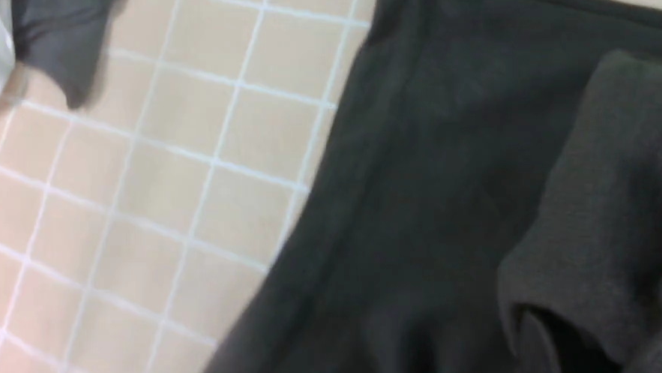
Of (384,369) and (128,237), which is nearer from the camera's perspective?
(384,369)

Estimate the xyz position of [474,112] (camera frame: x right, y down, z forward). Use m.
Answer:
(0.060, -0.031, 0.281)

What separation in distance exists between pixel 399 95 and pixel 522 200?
0.231 feet

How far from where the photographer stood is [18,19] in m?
0.395

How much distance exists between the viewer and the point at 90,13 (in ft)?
1.242

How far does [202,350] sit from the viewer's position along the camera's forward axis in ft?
1.043

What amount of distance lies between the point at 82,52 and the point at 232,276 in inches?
6.25

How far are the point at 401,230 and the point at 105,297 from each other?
0.161 metres

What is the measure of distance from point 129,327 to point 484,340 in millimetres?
176

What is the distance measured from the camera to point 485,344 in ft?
0.853

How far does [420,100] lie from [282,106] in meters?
0.071

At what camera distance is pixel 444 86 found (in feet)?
0.948

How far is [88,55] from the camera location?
14.90 inches

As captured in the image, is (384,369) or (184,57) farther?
(184,57)

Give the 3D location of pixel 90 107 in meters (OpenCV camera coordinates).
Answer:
(-0.132, -0.043, 0.377)

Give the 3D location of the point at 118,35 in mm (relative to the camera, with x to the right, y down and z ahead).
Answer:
(-117, -83, 378)

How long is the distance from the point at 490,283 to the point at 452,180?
0.148ft

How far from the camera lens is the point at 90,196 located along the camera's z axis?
0.365 meters

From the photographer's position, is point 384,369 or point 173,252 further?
point 173,252

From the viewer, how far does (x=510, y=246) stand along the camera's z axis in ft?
0.873

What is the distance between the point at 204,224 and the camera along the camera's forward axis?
1.088ft
